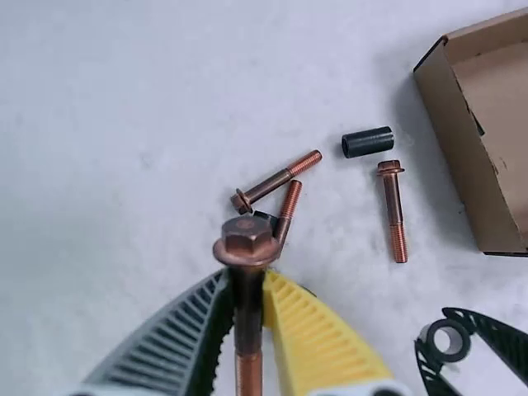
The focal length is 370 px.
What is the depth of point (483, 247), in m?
0.263
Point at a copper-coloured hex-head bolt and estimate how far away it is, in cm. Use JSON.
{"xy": [246, 247], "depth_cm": 11.7}
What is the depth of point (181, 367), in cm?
8.3
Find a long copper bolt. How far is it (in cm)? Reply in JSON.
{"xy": [242, 200], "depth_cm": 26.7}
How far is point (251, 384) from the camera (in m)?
0.140
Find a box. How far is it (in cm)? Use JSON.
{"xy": [472, 76], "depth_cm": 27.5}
